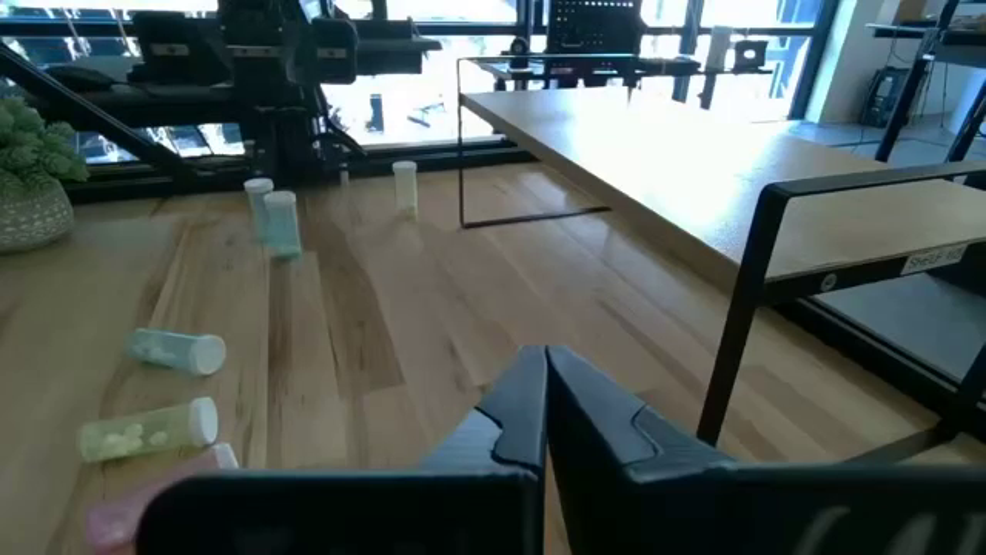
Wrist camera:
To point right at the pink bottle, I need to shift 20.8 centimeters left and 14.5 centimeters down.
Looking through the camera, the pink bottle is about 25.0 centimeters away.
